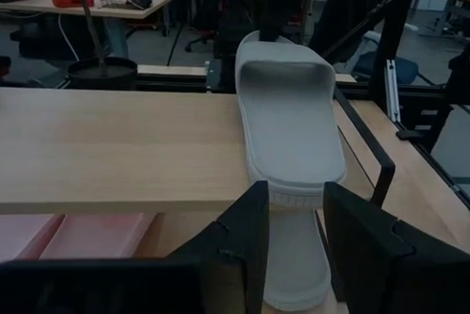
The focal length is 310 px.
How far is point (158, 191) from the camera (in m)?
0.23
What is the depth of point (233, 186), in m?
0.24
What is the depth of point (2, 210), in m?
0.21
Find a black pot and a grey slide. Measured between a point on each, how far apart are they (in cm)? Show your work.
Black pot: at (86, 76), depth ~ 55.4 cm
Grey slide: at (284, 76), depth ~ 30.4 cm
Difference across the image ~ 35.1 cm
Depth difference = 55.4 - 30.4 = 25.0 cm
Distance = sqrt(difference across the image**2 + depth difference**2) = sqrt(35.1**2 + 25.0**2) = 43.1 cm
